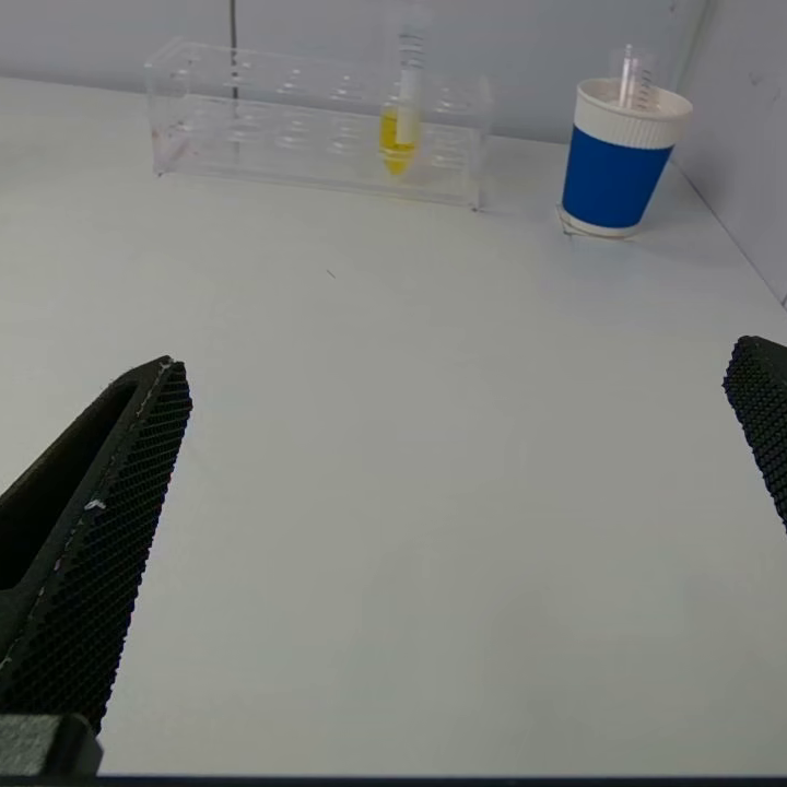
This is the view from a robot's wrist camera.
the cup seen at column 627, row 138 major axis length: 9.0cm
